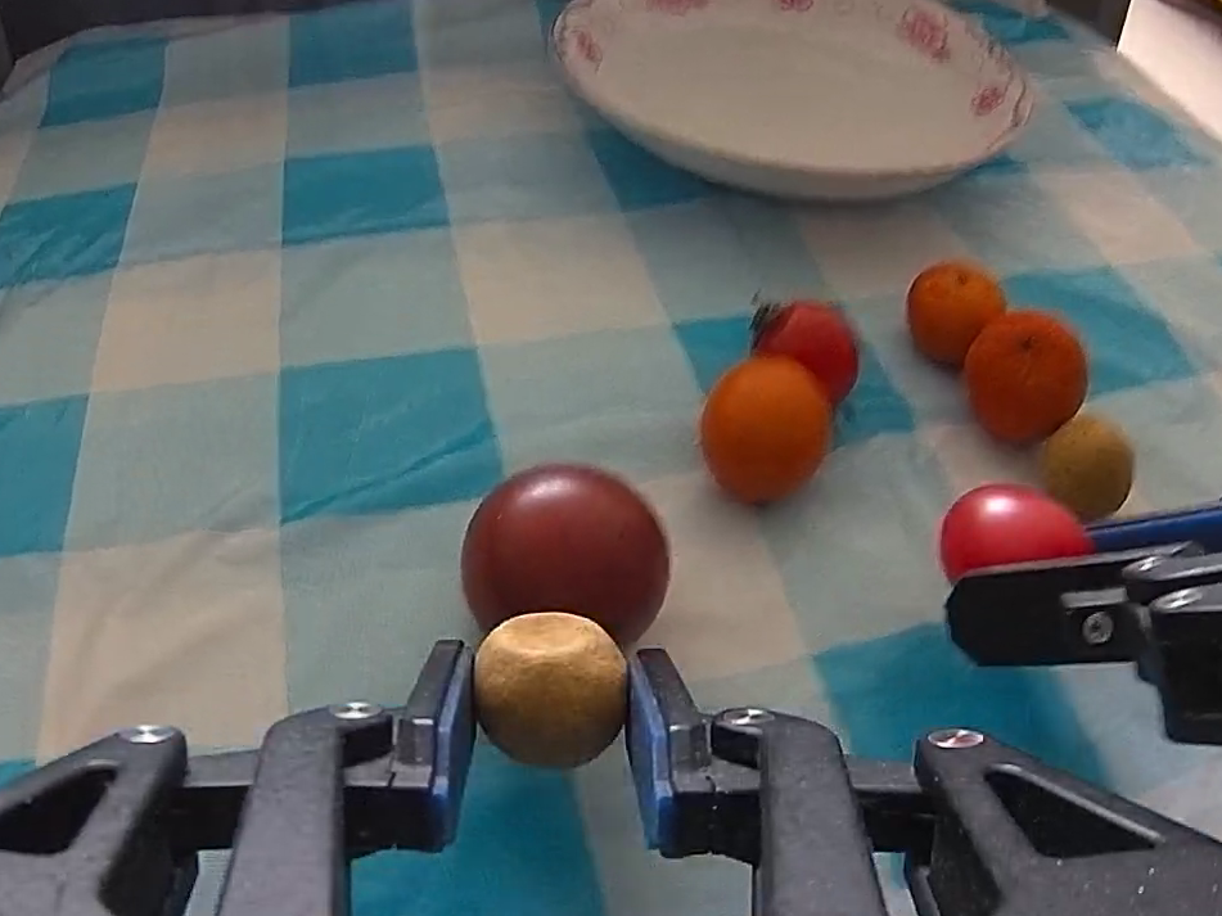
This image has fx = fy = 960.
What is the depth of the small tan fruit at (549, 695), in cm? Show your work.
True size ≈ 2.3 cm
Opposite edges: (549, 612), (549, 767)
Apparent size = 767 - 612 = 155 px
Distance = focal length * true size / apparent size = 960 * 2.3 / 155 = 14.2 cm
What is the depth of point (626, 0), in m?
0.372
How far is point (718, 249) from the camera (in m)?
0.299
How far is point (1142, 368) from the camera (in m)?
0.259
